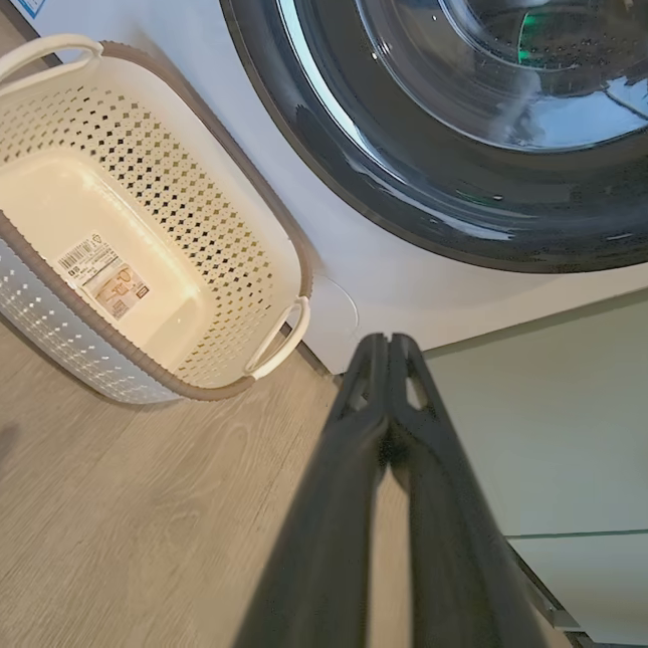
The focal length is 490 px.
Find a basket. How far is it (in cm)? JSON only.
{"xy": [117, 229], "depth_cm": 50.5}
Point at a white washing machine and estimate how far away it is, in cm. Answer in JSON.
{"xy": [555, 114], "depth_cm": 38.0}
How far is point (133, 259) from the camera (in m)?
0.508
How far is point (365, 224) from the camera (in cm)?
49.1
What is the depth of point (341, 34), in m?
0.394
